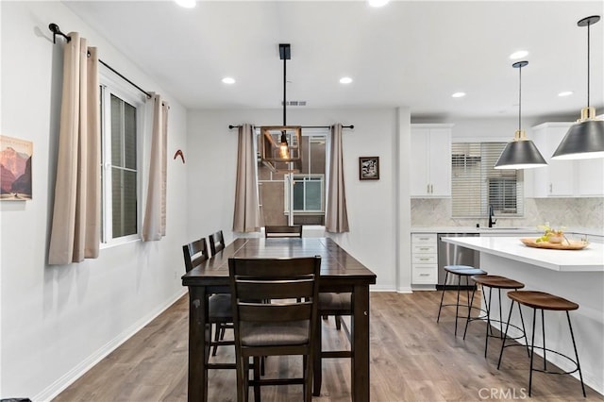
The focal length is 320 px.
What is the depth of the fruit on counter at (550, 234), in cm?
275.4
